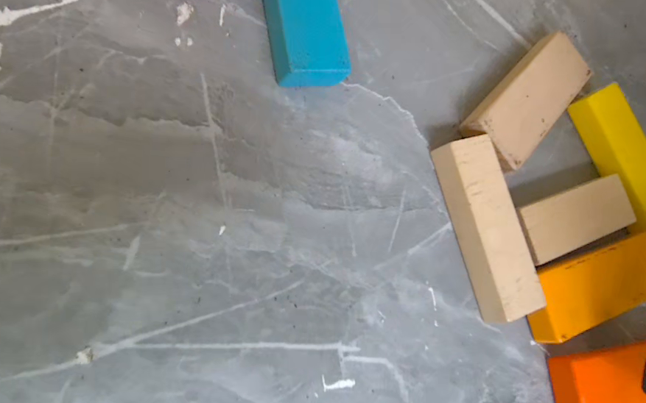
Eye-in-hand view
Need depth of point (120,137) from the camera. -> about 17.0 cm
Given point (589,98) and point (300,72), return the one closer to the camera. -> point (300,72)
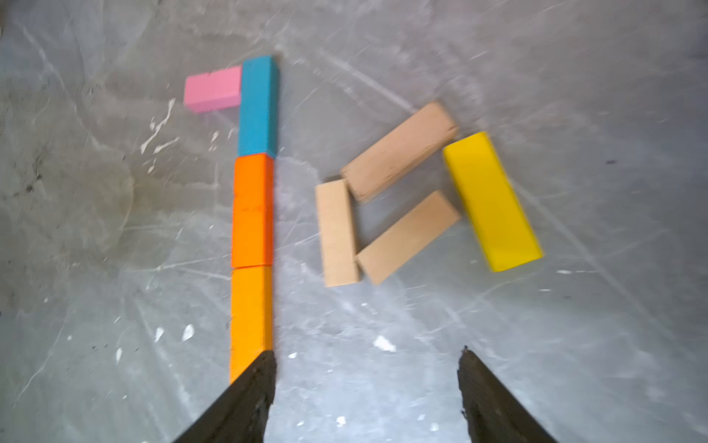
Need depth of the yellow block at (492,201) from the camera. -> about 17.2 cm
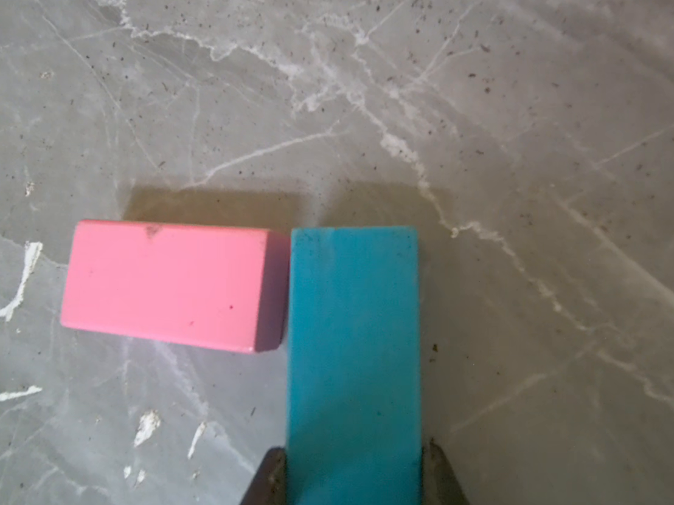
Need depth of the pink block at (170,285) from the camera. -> about 10.5 cm
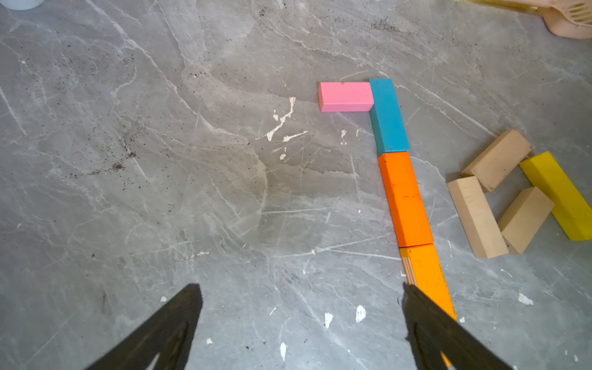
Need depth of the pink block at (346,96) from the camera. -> about 23.5 cm
